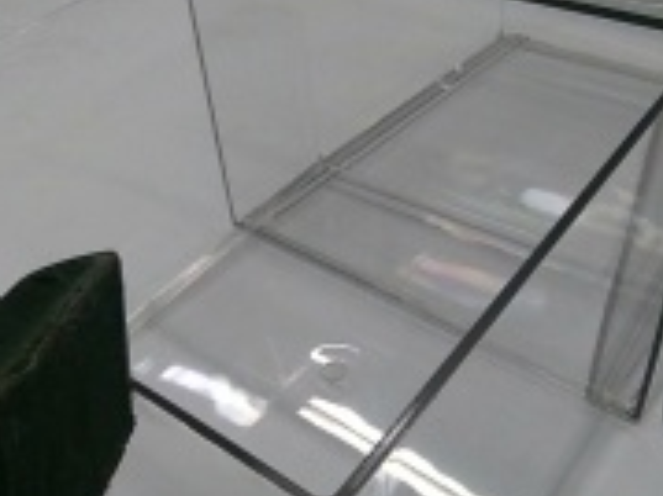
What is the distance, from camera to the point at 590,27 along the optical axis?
18.2 cm

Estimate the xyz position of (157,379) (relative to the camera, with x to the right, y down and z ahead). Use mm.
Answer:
(-53, 40, 244)

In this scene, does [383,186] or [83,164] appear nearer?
[83,164]

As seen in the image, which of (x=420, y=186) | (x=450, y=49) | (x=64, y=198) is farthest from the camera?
(x=420, y=186)

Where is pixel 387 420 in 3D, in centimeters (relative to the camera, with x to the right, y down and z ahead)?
(1.6, 4.8, 22.4)

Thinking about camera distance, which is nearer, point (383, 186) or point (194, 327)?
point (194, 327)

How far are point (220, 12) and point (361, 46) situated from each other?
0.144ft

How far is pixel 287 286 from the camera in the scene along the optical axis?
27.1cm

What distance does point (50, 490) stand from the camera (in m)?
0.074

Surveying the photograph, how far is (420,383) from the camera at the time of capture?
0.234m

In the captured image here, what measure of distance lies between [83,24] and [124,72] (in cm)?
2.1

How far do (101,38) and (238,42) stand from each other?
40 mm

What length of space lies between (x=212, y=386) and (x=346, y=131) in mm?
93

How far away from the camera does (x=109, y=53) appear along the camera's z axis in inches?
9.17

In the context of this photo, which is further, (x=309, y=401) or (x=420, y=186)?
(x=420, y=186)

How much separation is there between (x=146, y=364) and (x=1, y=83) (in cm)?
9.2

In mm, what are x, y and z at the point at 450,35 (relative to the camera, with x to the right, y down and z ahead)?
(31, -56, 213)

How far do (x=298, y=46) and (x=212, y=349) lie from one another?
9.6cm

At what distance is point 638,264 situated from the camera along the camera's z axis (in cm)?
17.5

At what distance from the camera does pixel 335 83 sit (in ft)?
0.810

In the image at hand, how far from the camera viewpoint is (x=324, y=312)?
0.852 ft

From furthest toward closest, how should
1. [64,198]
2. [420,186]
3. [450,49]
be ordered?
[420,186] > [64,198] > [450,49]

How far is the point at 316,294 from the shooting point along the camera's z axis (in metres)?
0.266
